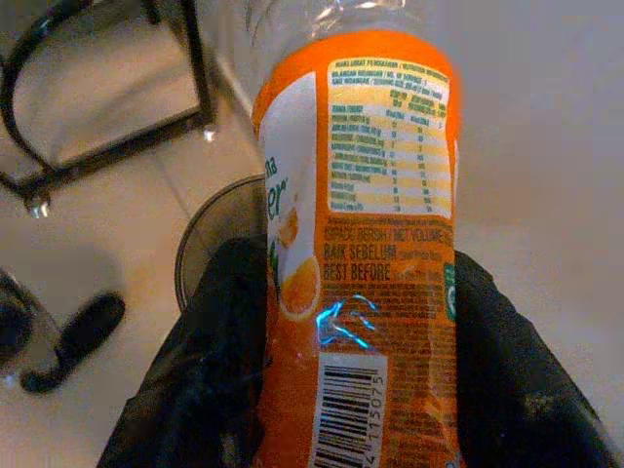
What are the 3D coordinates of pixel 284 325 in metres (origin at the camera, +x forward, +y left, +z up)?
(0.063, 0.005, -0.015)

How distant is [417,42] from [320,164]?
0.092ft

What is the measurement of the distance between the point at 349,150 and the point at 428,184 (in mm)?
15

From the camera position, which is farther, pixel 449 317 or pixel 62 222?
pixel 62 222

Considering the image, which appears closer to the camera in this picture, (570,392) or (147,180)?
(570,392)

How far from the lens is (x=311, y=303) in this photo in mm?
61

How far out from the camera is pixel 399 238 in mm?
63

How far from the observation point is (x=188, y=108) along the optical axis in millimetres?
752

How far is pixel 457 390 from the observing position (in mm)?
66

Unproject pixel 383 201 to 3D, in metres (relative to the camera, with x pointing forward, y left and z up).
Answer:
(0.063, -0.011, 0.005)

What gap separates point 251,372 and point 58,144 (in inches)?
30.68

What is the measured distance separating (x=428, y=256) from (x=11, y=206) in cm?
82.0

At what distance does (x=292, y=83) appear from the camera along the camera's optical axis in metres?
0.069

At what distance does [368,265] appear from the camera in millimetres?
61

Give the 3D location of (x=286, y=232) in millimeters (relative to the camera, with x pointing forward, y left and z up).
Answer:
(65, 4, 0)

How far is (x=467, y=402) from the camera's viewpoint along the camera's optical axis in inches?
2.53

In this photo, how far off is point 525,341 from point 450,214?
0.023 m

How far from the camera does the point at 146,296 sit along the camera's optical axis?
2.213 feet

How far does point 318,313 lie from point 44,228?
30.54 inches

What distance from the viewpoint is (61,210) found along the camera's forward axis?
2.265ft

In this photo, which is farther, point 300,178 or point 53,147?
point 53,147
